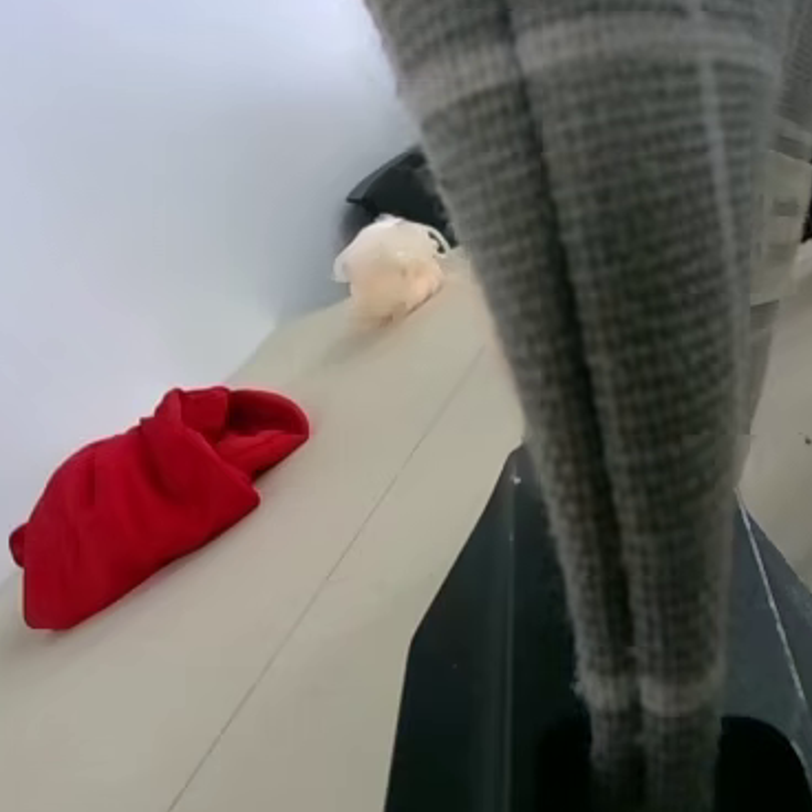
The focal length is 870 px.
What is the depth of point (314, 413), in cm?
60.8
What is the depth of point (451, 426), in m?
0.458
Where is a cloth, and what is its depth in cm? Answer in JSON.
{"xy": [144, 497], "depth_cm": 46.8}
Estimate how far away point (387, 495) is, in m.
0.419
